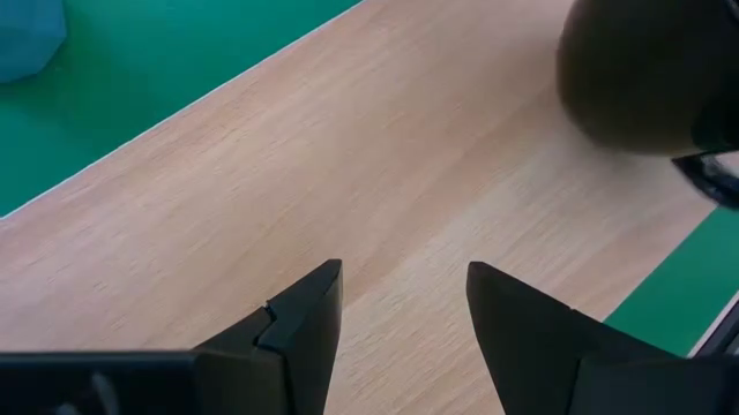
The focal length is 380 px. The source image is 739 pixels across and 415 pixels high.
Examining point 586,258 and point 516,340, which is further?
point 586,258

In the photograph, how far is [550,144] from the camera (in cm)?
19.3

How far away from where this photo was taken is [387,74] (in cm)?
18.1

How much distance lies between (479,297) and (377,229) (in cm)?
8.2

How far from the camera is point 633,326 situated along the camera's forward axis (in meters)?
0.19

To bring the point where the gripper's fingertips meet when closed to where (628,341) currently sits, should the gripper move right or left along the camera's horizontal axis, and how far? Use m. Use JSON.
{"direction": "right", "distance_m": 0.032}

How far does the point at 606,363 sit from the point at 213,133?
0.528 feet

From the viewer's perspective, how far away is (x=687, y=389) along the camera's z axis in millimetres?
41

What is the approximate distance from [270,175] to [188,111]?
0.04 m

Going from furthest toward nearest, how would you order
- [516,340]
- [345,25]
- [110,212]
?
[345,25] → [110,212] → [516,340]

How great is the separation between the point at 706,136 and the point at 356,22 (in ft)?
0.49

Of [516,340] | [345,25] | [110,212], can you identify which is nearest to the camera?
[516,340]

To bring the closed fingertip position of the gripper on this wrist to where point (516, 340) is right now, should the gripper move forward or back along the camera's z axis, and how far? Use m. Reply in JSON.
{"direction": "back", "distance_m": 0.032}

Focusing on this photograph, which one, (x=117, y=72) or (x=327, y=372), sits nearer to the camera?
(x=327, y=372)

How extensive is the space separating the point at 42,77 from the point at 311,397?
0.23m

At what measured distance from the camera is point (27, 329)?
0.14 m

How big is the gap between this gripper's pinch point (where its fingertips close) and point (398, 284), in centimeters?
6.3

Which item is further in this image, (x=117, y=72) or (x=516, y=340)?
(x=117, y=72)

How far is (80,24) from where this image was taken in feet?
0.66

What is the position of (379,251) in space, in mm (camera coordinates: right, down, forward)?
(3, 19, 171)

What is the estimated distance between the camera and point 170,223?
15.6 cm

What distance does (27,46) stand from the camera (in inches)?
7.64

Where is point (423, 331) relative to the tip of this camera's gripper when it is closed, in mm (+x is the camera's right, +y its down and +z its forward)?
(13, 36, 61)

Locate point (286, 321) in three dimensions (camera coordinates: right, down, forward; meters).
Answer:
(-0.016, 0.020, 0.068)

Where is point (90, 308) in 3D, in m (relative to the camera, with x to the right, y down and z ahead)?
(-0.112, 0.039, 0.147)

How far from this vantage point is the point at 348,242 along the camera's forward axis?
169 millimetres
